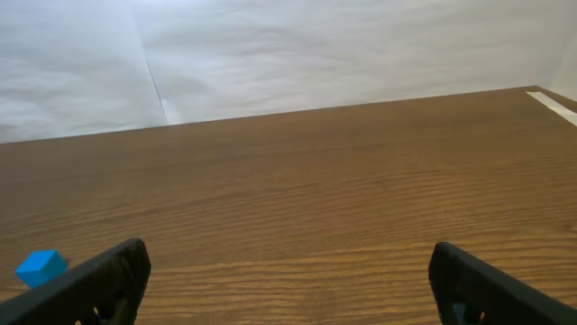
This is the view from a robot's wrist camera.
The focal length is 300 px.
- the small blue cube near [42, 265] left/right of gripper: left
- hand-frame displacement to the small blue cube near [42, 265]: 253 mm to the left, then 158 mm down, then 137 mm forward
